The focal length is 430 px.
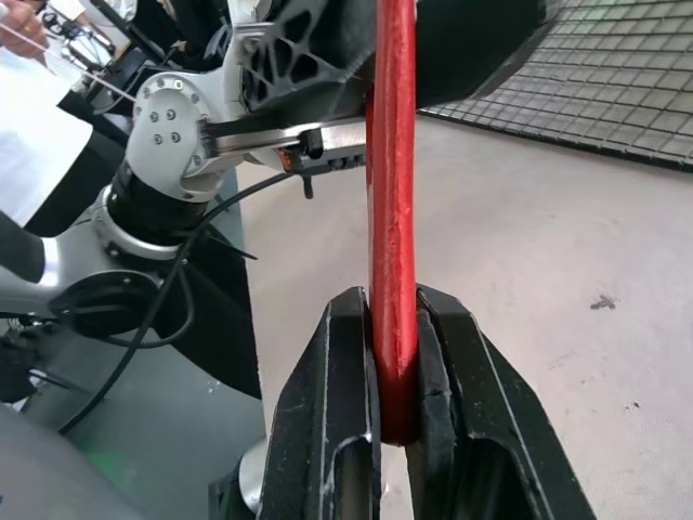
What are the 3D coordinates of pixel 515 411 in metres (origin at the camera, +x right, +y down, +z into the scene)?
(0.025, 0.022, 0.061)

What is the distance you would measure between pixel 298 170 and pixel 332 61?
5.9 centimetres

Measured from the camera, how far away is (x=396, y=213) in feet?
0.21

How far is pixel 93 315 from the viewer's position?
287 millimetres

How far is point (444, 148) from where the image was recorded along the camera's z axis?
290 mm

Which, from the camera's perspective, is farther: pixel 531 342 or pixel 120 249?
pixel 120 249

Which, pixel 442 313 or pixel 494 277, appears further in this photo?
pixel 494 277

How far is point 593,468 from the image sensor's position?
145mm

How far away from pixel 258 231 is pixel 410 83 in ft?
1.01

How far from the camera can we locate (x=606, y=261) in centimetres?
18.4

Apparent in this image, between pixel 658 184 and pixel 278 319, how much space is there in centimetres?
22.0

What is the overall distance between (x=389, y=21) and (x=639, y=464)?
158mm

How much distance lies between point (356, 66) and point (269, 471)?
0.214ft

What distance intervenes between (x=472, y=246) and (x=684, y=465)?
5.06 inches

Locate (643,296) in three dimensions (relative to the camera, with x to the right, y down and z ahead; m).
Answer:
(0.121, 0.016, 0.167)

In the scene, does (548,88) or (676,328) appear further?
(548,88)

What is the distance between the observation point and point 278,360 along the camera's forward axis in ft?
0.87

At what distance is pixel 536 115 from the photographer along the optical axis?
0.823 ft

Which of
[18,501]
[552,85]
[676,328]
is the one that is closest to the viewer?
[676,328]

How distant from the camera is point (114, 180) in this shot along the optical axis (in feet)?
0.90

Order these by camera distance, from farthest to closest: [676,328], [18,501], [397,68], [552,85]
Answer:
1. [552,85]
2. [18,501]
3. [676,328]
4. [397,68]

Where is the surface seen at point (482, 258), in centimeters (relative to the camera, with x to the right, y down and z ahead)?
(7.5, 0.0, 22.4)

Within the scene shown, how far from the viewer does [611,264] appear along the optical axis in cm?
18.2
